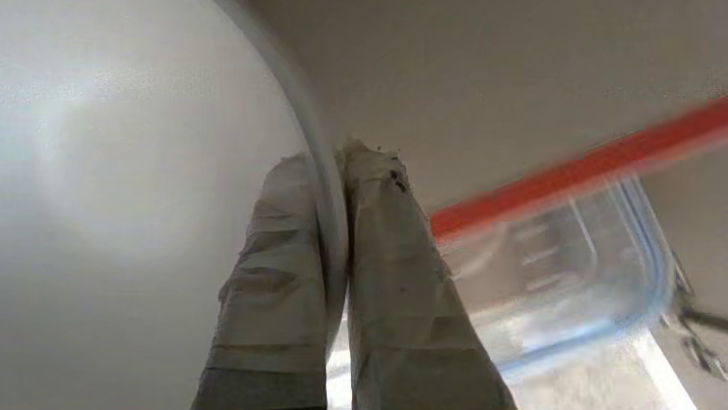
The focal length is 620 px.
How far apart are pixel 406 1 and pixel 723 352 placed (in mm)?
355

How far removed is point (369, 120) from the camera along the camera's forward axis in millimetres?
192

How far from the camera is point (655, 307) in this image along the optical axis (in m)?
0.349

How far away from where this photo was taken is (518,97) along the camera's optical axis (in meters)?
0.186

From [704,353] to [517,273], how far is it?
18.3 cm

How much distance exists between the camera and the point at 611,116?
0.181 meters

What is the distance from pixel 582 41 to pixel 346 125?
0.233 ft

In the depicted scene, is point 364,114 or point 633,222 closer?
point 364,114

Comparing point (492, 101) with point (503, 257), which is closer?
point (492, 101)

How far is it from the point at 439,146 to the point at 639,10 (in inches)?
2.59

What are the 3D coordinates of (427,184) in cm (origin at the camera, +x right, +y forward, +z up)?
(1.8, 18.7, 0.6)

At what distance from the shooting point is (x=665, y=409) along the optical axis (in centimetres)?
63.3

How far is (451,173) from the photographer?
7.34 inches

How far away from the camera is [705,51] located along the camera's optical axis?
17.9cm

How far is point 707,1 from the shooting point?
7.08 inches

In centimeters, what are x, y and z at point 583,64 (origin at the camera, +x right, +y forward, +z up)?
(6.1, 18.4, 4.0)
